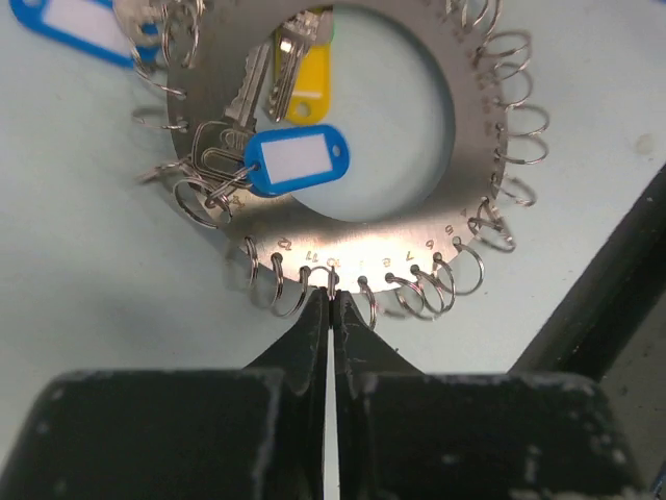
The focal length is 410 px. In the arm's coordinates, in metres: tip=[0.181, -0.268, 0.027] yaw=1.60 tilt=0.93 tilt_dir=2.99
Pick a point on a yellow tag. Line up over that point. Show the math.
Yellow tag: at (310, 98)
Where the gripper would land: (322, 298)
Gap right in the picture ≈ -0.005 m
Gap up in the picture ≈ 0.079 m
Picture right, in the arm's axes = (cos(yaw), sin(yaw)) = (cos(1.60), sin(1.60)) = (-0.029, 1.000)
Picture up, in the arm's axes = (-sin(yaw), cos(yaw)) = (-1.000, -0.029)
Move = gap right × picture right + gap up × picture up = -0.005 × (-0.029, 1.000) + 0.079 × (-1.000, -0.029) = (-0.079, -0.007) m
New position = tip + move = (0.181, -0.268) + (-0.079, -0.007) = (0.102, -0.275) m
Distance to move = √((-0.079)² + (-0.007)²) = 0.079 m
Lined up to begin with (within 0.02 m)? 0.079 ≥ 0.02, so no
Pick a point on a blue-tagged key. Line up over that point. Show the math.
Blue-tagged key: at (287, 160)
Where the gripper would land: (322, 298)
Gap right in the picture ≈ -0.016 m
Gap up in the picture ≈ 0.051 m
Picture right, in the arm's axes = (cos(yaw), sin(yaw)) = (cos(1.60), sin(1.60)) = (-0.029, 1.000)
Picture up, in the arm's axes = (-sin(yaw), cos(yaw)) = (-1.000, -0.029)
Move = gap right × picture right + gap up × picture up = -0.016 × (-0.029, 1.000) + 0.051 × (-1.000, -0.029) = (-0.051, -0.017) m
New position = tip + move = (0.181, -0.268) + (-0.051, -0.017) = (0.130, -0.285) m
Distance to move = √((-0.051)² + (-0.017)²) = 0.054 m
Lined up to begin with (within 0.02 m)? 0.054 ≥ 0.02, so no
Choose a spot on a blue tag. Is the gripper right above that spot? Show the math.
Blue tag: at (84, 25)
Where the gripper would land: (322, 298)
Gap right in the picture ≈ -0.087 m
Gap up in the picture ≈ 0.100 m
Picture right, in the arm's axes = (cos(yaw), sin(yaw)) = (cos(1.60), sin(1.60)) = (-0.029, 1.000)
Picture up, in the arm's axes = (-sin(yaw), cos(yaw)) = (-1.000, -0.029)
Move = gap right × picture right + gap up × picture up = -0.087 × (-0.029, 1.000) + 0.100 × (-1.000, -0.029) = (-0.097, -0.090) m
New position = tip + move = (0.181, -0.268) + (-0.097, -0.090) = (0.084, -0.358) m
Distance to move = √((-0.097)² + (-0.090)²) = 0.132 m
Lined up (within 0.02 m)? 0.132 ≥ 0.02, so no
